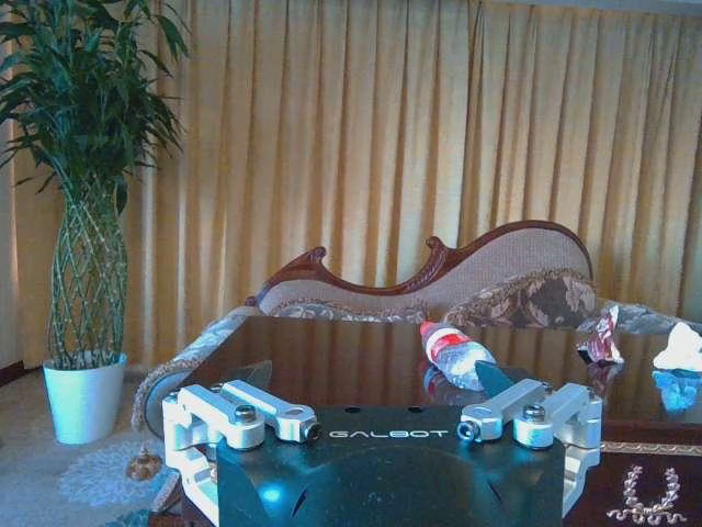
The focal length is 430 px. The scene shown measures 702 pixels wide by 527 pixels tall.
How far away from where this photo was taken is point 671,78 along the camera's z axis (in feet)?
8.67

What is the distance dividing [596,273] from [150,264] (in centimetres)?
274.6

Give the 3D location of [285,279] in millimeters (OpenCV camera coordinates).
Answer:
(-323, 53, 2074)

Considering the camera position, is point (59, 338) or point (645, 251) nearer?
point (59, 338)

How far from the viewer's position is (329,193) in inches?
101.81

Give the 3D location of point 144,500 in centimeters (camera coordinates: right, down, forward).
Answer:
(-75.6, 83.9, 155.0)

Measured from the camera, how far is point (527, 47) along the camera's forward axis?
2590 millimetres

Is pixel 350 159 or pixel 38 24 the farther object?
pixel 350 159

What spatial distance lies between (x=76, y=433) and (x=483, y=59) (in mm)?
2894

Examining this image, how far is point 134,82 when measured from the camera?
1.88 meters

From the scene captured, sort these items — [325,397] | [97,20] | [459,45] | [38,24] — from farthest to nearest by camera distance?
[459,45], [97,20], [38,24], [325,397]

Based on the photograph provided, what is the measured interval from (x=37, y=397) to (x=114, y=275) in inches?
36.73

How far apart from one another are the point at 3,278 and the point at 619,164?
3.73 metres

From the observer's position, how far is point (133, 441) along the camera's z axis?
190.5 centimetres

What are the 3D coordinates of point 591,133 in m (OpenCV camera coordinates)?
(1.470, -0.831, 2.649)

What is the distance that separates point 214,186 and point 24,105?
37.61 inches

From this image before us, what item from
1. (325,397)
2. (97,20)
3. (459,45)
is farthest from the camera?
(459,45)

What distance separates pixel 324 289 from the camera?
205.7 centimetres

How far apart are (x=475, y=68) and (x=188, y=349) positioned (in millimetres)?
2265

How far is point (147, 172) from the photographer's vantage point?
2514mm

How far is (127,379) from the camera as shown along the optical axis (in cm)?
251.9

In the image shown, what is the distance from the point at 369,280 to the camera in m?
2.63

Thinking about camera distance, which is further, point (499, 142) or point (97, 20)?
point (499, 142)
